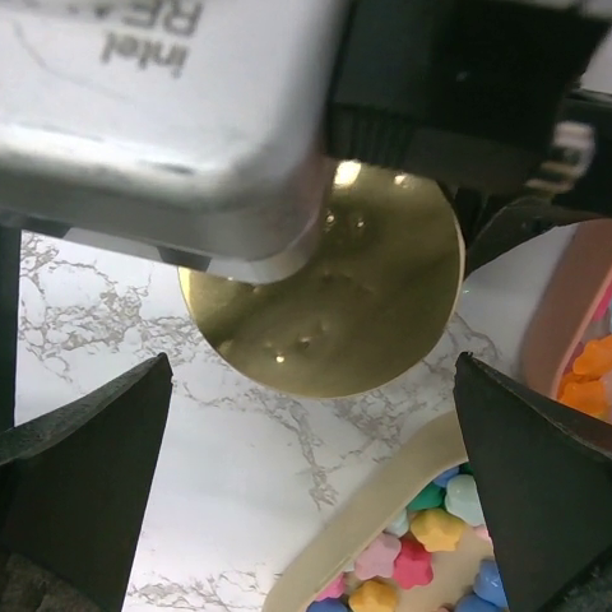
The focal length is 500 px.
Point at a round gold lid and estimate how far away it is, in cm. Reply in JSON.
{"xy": [335, 330], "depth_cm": 14.6}
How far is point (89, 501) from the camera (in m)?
0.098
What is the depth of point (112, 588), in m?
0.110
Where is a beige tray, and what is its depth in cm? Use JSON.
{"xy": [435, 451], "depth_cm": 19.7}
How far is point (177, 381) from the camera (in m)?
0.235
